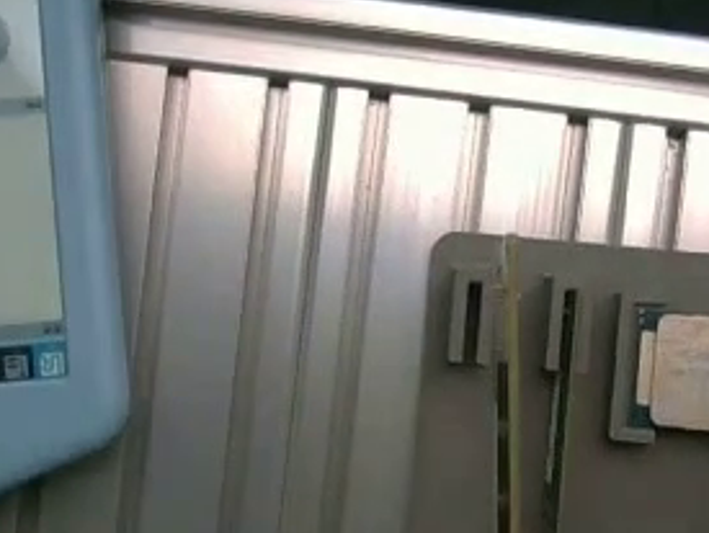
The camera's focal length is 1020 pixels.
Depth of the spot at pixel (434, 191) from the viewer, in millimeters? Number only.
402
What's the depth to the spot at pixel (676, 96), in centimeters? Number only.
39.8
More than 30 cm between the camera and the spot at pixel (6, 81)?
yep
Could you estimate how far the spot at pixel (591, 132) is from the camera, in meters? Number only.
0.400
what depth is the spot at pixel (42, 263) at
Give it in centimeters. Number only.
37.8
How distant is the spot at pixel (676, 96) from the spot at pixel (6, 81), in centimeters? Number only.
25.4
